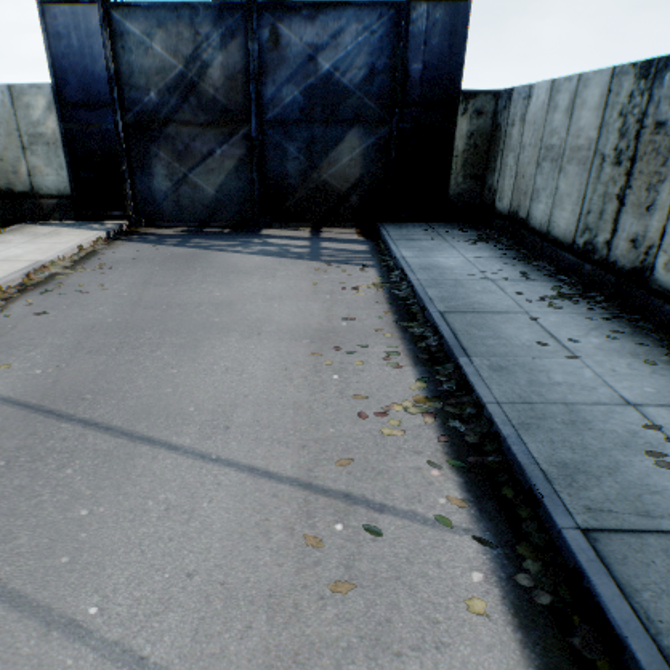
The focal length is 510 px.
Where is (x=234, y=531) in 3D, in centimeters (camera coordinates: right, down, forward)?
(-77, 150, 374)

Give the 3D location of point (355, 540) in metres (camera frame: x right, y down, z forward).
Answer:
(0.14, 1.54, 3.71)

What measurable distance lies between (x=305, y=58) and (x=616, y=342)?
11356 millimetres

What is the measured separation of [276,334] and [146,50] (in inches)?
427

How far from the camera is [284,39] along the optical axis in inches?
561

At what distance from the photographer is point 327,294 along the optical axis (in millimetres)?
9596

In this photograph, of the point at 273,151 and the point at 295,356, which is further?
the point at 273,151

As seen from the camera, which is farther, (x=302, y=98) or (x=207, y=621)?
(x=302, y=98)

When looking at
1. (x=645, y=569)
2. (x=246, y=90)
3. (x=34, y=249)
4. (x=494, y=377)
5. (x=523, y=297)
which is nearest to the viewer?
(x=645, y=569)

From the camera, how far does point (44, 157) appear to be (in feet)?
49.0

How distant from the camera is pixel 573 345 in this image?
6.96 meters

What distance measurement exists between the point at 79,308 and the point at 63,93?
9.09m

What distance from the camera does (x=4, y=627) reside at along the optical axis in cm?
286

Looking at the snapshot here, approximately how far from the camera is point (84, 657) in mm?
2711

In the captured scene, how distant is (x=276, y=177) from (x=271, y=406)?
11302 mm

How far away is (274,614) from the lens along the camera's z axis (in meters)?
3.06

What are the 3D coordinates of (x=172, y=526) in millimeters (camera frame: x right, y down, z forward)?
(-1259, 1482, 3751)

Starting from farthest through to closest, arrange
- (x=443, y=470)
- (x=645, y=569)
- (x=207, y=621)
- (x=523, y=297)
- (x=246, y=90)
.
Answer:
1. (x=246, y=90)
2. (x=523, y=297)
3. (x=443, y=470)
4. (x=645, y=569)
5. (x=207, y=621)

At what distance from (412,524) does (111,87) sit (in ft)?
49.0

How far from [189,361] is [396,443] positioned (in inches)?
122

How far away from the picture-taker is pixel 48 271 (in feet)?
35.0

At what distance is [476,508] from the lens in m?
4.11

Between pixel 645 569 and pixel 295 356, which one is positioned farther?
pixel 295 356
